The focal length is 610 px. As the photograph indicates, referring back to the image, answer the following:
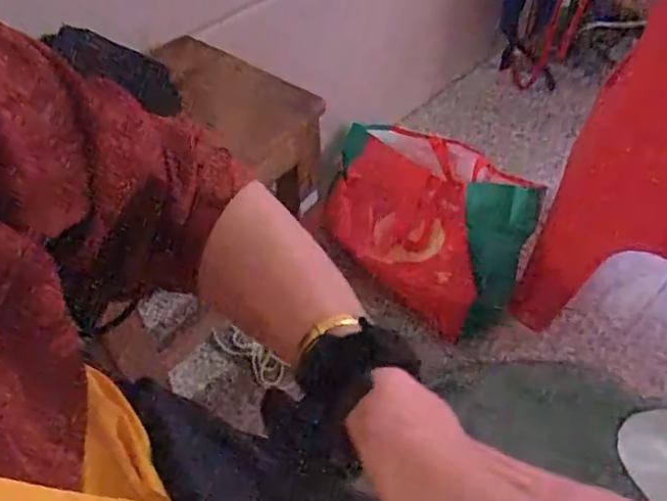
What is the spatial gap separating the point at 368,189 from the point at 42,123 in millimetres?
819

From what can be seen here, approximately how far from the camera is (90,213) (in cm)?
29.0

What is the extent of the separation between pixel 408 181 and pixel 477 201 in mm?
136

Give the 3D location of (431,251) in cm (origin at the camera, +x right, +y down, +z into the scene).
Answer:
(15.8, 0.1, 98.8)

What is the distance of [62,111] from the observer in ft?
0.869

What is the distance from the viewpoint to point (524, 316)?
93.7 cm

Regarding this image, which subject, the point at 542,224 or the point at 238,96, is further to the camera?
the point at 542,224

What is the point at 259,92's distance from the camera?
0.652 m

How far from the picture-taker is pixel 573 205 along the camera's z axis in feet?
2.710

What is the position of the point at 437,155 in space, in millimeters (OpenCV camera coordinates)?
(180, -163, 1054)

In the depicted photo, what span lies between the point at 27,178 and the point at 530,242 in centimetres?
76.4

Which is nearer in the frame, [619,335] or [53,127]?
[53,127]

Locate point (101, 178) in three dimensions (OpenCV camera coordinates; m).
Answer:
(-0.110, -0.034, 0.283)

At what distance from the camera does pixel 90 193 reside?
0.937ft

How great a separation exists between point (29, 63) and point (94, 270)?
102 millimetres

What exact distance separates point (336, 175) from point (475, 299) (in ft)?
1.033

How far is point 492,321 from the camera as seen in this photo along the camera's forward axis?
0.967 m

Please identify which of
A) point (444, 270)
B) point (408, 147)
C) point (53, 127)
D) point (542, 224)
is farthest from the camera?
point (408, 147)

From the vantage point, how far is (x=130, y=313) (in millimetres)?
318

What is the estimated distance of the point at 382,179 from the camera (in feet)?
3.449

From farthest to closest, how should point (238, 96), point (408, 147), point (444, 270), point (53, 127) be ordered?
1. point (408, 147)
2. point (444, 270)
3. point (238, 96)
4. point (53, 127)

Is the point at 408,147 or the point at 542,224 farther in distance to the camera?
the point at 408,147
